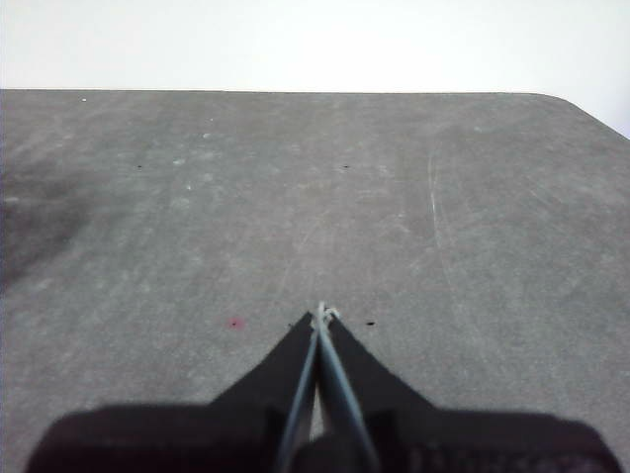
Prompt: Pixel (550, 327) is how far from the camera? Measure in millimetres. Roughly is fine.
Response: 293

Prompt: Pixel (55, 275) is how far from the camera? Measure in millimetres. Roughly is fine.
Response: 334

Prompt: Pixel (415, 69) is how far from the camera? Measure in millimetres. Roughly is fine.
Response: 691

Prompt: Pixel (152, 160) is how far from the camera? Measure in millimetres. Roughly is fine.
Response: 497

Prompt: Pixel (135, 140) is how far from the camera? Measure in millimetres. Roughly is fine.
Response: 545

